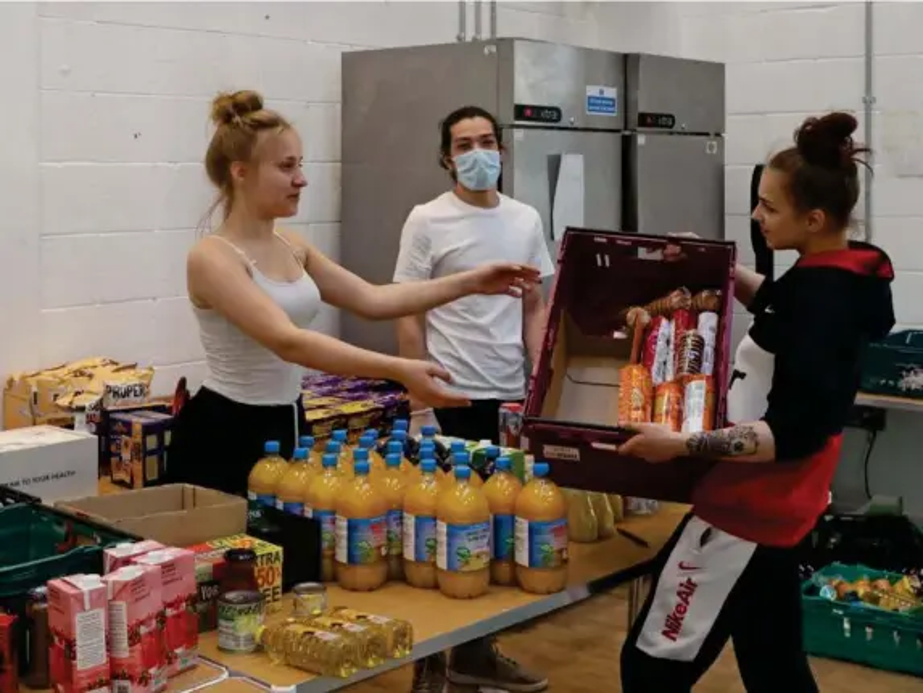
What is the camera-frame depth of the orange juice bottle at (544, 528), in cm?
244.7
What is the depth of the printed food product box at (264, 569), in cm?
230.5
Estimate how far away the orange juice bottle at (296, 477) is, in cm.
256.6
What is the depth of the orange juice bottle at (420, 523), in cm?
244.5
